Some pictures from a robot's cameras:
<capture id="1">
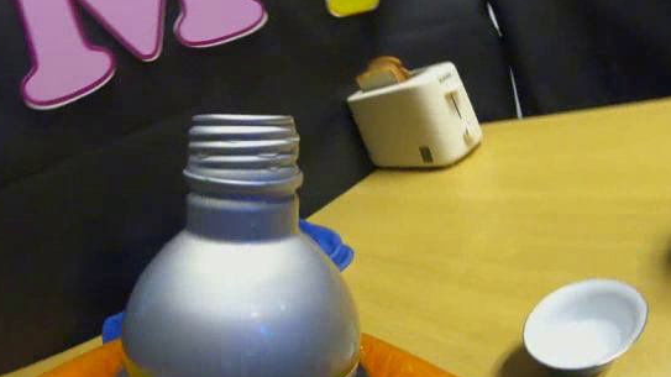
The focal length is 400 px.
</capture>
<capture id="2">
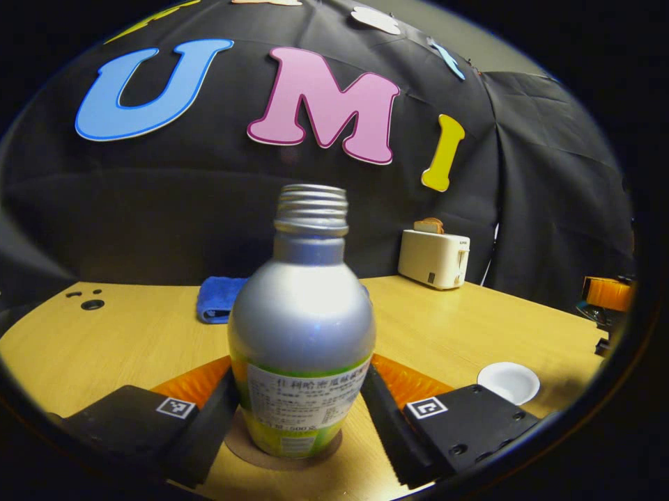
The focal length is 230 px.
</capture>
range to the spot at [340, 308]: 8.1 cm.
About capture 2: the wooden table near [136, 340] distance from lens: 17.9 cm.
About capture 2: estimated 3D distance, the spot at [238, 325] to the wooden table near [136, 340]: 25.4 cm.
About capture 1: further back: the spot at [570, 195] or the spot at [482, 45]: The spot at [482, 45].
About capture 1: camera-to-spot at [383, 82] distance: 62.0 cm.
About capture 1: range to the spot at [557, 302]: 20.7 cm.
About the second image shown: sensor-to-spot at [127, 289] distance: 30.7 cm.
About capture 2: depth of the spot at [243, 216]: 39.1 cm.
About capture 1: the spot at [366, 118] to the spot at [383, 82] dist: 7.2 cm.
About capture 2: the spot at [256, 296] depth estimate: 8.0 cm.
